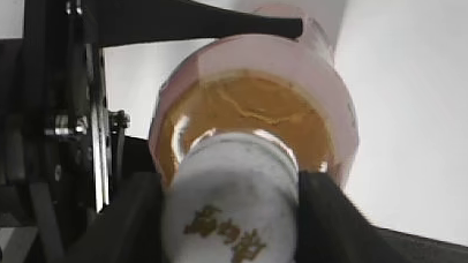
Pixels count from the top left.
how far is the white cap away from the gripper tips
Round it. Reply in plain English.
Distance is 1 centimetre.
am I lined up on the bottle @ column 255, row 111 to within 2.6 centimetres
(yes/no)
Yes
